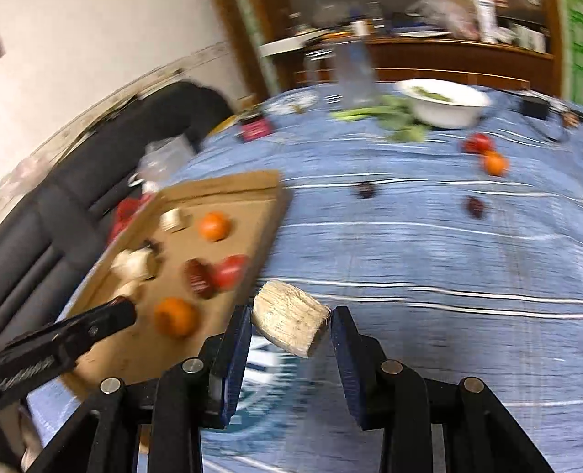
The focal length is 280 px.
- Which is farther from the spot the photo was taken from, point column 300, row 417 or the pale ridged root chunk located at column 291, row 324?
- Point column 300, row 417
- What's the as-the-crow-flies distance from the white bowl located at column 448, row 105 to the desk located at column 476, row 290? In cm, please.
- About 27.5 cm
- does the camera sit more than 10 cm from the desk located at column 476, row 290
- Yes
